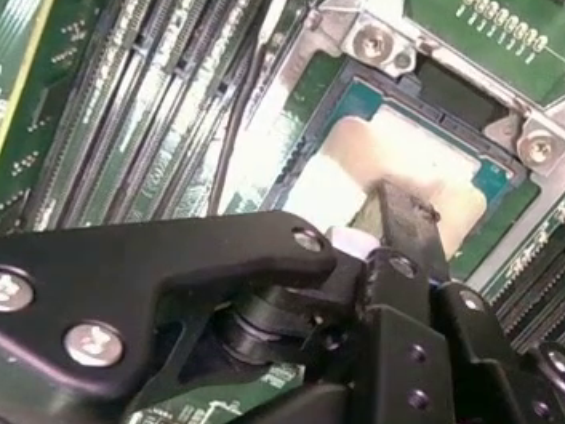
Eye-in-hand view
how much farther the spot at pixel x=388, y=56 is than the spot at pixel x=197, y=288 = 0.051 m.
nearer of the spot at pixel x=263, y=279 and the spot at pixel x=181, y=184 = The spot at pixel x=263, y=279.
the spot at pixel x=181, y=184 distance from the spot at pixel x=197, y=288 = 0.079 m.
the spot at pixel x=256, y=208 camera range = 0.166 m.
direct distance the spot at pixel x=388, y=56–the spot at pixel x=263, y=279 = 0.067 m.
